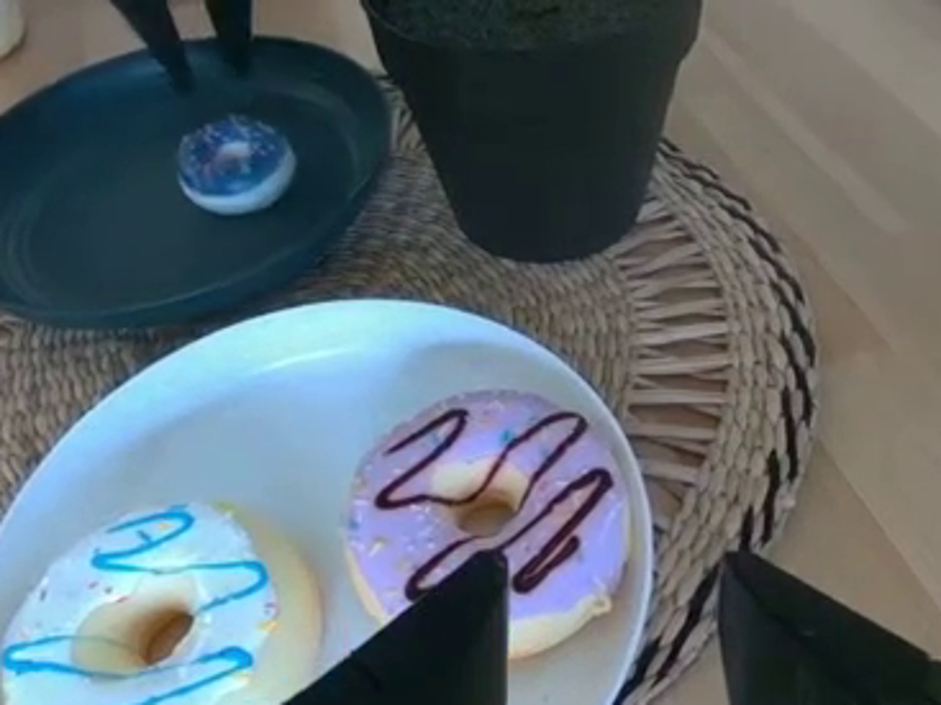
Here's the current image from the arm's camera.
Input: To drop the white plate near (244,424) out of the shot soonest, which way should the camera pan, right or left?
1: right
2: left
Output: 1
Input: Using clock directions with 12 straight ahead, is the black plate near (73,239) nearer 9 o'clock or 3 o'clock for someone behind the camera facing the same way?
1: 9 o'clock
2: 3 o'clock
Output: 1
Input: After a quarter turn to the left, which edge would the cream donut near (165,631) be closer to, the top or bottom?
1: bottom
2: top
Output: 1
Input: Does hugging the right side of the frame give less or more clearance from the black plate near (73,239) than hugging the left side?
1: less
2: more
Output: 2
